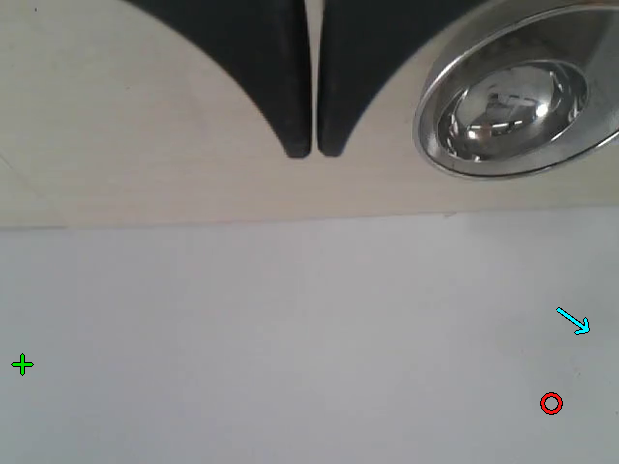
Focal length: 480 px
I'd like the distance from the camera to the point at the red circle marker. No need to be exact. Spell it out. twenty-four inches
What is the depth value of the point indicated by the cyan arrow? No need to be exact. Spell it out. twenty-six inches
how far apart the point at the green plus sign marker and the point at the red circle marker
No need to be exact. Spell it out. twenty-seven inches
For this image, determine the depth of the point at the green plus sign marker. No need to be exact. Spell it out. twenty-five inches
